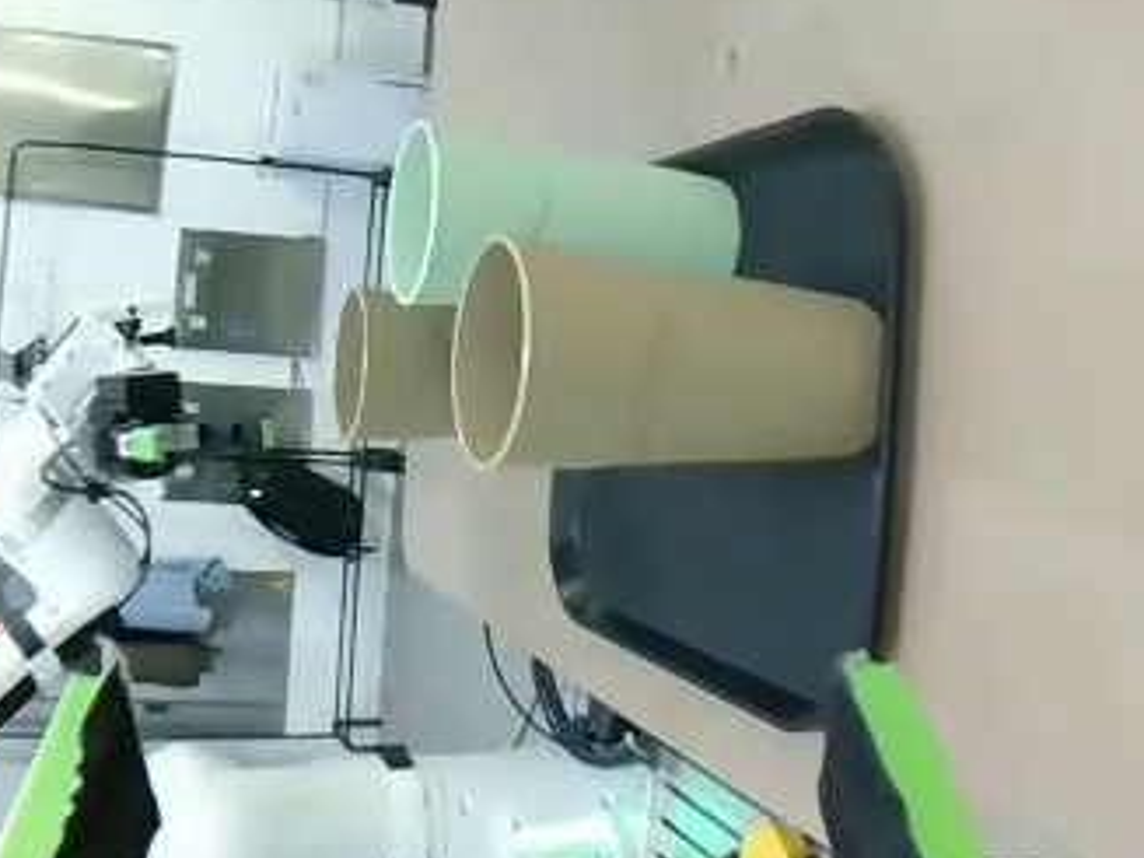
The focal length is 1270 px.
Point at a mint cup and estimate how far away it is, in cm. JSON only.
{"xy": [463, 187], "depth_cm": 54.9}
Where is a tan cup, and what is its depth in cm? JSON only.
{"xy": [585, 362], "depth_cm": 42.9}
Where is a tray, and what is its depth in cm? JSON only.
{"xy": [743, 576], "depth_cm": 58.1}
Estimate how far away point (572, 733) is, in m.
1.005
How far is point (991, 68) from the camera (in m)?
0.431
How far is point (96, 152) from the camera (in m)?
4.163
